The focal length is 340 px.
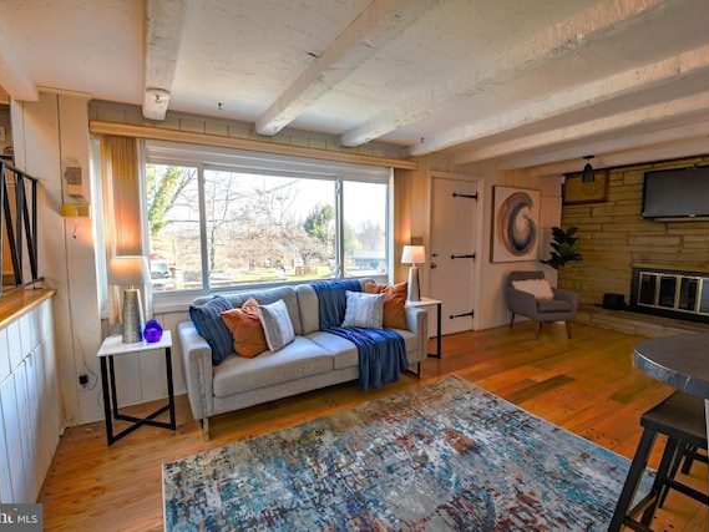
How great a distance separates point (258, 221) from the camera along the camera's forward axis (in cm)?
323

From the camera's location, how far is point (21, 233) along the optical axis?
207 cm

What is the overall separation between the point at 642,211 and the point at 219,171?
5.23 m

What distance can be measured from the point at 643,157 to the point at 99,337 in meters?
5.52

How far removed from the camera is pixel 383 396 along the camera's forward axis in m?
2.78

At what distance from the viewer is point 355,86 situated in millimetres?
2322

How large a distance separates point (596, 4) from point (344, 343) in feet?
8.06

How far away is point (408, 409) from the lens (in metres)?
2.58

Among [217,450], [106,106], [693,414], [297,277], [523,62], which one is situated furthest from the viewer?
[297,277]

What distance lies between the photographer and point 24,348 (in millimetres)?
1707

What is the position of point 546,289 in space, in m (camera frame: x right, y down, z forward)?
(2.66, 0.33, 4.73)

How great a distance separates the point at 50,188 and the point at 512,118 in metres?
3.41

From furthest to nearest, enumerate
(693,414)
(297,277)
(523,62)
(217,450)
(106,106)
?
(297,277)
(106,106)
(217,450)
(523,62)
(693,414)

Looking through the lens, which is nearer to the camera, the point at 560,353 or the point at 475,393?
the point at 475,393

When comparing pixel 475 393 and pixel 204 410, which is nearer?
pixel 204 410

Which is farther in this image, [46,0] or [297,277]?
[297,277]

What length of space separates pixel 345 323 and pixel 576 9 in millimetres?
2591

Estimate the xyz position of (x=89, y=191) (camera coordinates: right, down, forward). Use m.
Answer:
(-1.84, -0.52, 2.37)

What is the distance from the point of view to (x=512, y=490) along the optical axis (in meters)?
1.77

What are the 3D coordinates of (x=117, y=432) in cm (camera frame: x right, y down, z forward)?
(-161, 114, 232)

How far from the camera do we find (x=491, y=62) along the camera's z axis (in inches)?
76.1

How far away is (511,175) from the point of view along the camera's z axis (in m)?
4.79

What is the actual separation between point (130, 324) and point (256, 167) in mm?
1668
